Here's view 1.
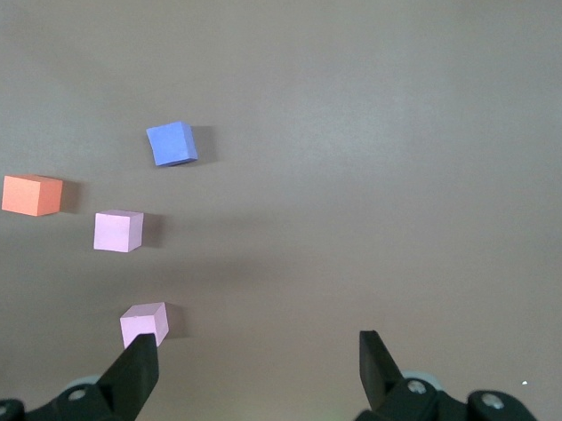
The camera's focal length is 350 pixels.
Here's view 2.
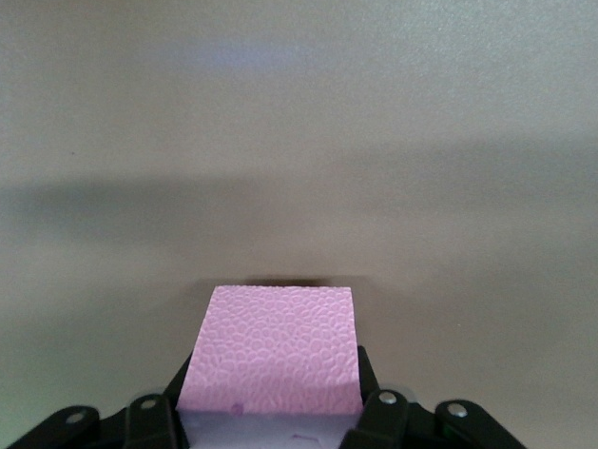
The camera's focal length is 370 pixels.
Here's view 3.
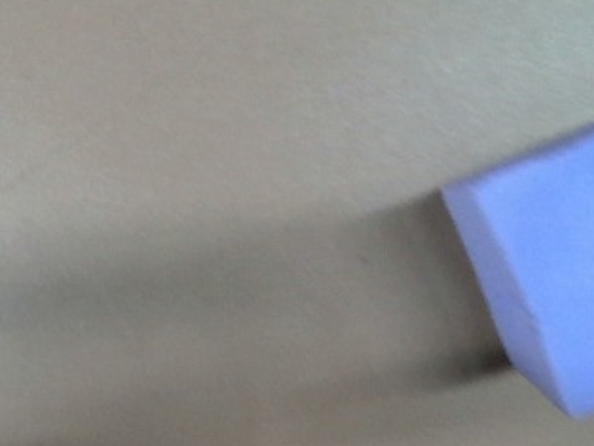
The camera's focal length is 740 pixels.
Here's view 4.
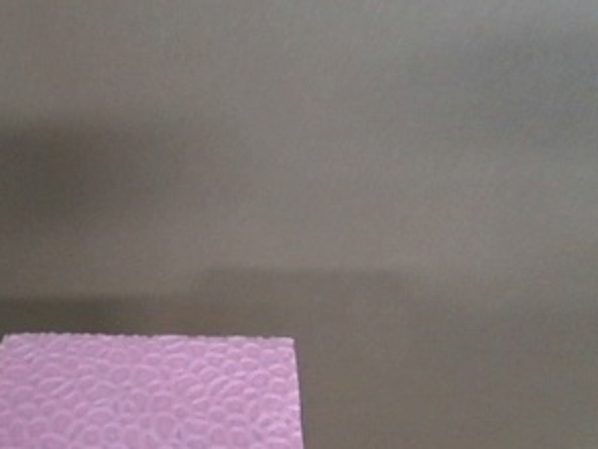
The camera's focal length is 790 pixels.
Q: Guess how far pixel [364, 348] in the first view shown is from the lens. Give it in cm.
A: 14.1
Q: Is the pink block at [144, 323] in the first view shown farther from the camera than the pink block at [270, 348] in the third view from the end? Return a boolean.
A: true
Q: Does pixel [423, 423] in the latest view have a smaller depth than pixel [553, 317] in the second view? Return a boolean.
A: false
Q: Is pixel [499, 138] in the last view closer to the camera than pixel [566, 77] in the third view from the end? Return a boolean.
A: false
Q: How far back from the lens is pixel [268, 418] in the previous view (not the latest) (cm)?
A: 24.4
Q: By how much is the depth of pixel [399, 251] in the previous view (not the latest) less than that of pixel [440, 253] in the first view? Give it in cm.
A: 39.8
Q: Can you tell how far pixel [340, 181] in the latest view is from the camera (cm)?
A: 22.6
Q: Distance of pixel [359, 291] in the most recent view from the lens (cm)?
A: 23.5
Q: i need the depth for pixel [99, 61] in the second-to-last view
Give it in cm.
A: 23.9
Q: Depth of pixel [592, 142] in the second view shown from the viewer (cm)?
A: 15.7
